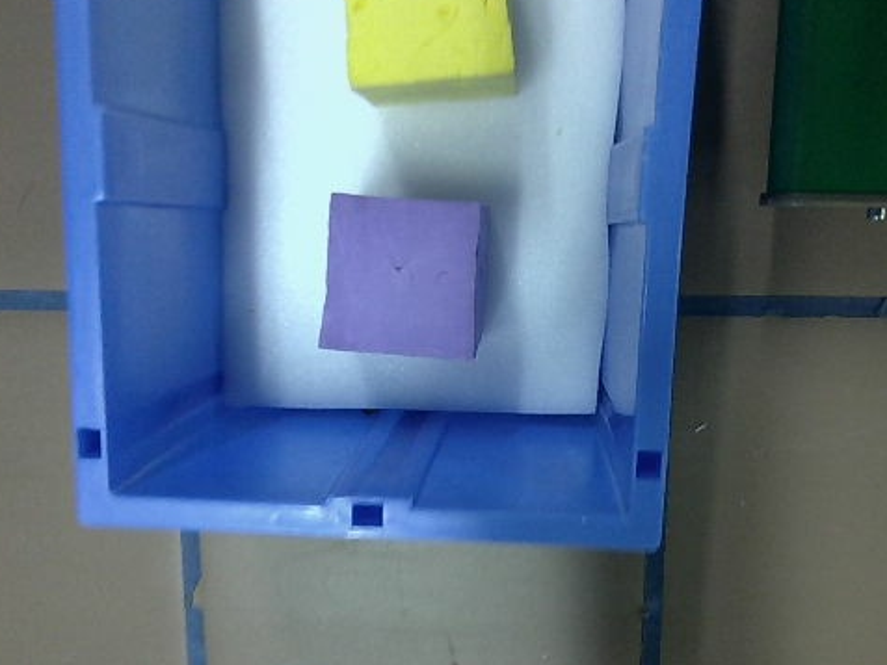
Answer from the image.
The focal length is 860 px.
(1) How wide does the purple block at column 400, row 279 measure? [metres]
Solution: 0.056 metres
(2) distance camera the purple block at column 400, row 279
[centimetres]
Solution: Maybe 31.1 centimetres.
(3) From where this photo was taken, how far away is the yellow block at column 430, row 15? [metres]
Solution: I'd estimate 0.294 metres.
